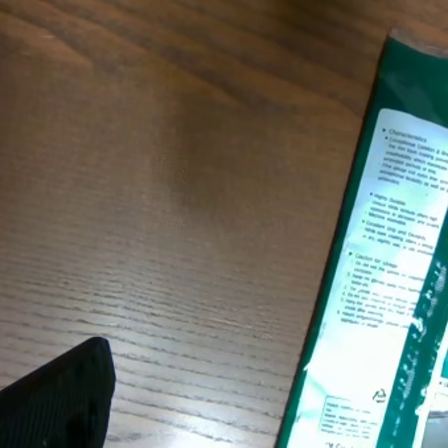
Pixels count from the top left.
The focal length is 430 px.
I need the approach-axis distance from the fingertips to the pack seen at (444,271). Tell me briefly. 0.125 m along the approach axis.
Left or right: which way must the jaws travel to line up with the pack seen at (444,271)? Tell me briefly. Right, judging by the image.
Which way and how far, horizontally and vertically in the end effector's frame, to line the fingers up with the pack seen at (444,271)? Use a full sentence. It's 0.089 m to the right and 0.061 m down in the gripper's frame.
